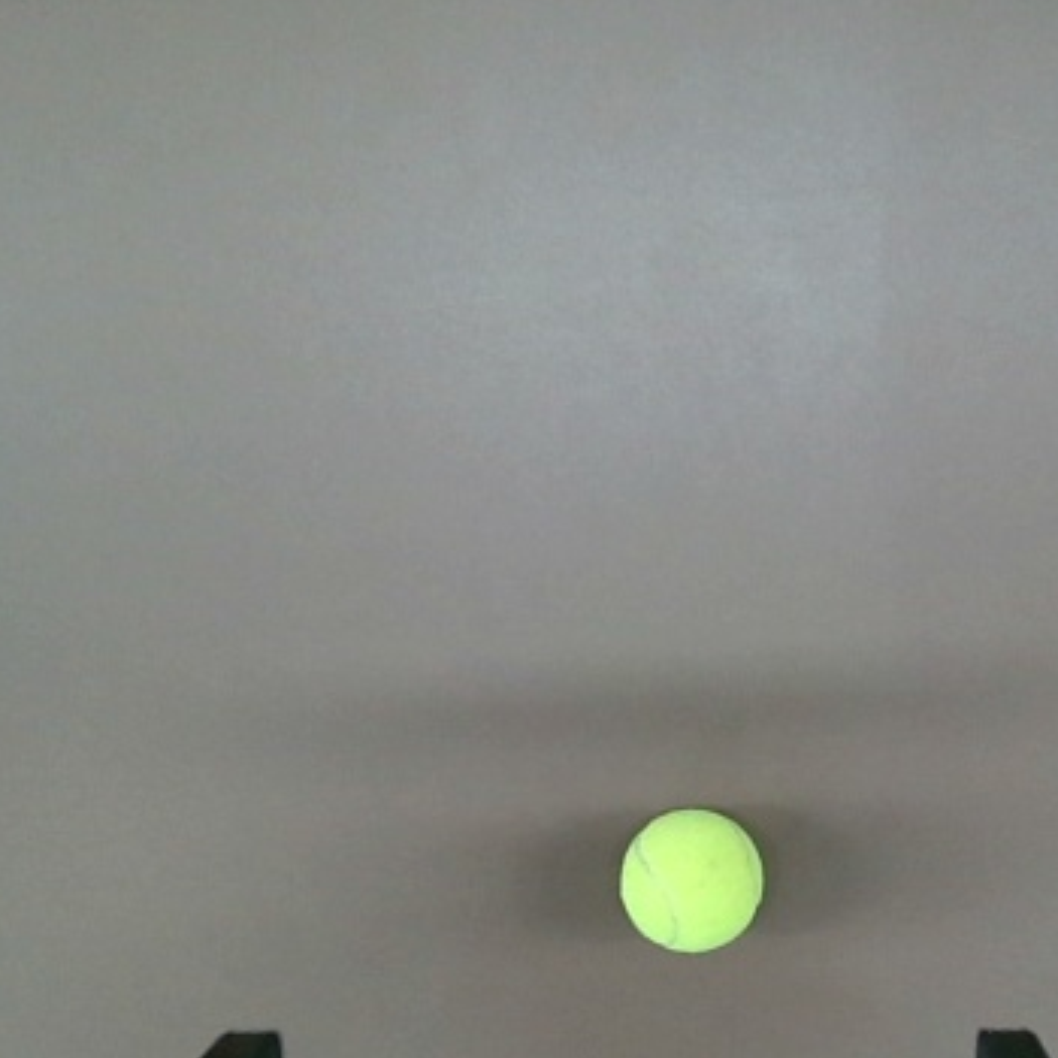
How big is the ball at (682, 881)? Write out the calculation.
True size ≈ 6.3 cm
Endpoints: (621, 881), (763, 881)
Size in the image = 763 - 621 = 142 px
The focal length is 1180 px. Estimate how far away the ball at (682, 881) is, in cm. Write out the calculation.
Depth = focal length * true size / size in the image = 1180 * 6.3 / 142 = 52.4 cm
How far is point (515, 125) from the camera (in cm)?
50.4
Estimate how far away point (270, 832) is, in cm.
55.5
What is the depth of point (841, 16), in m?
0.497
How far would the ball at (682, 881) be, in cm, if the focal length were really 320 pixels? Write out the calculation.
Depth = focal length * true size / size in the image = 320 * 6.3 / 142 = 14.2 cm
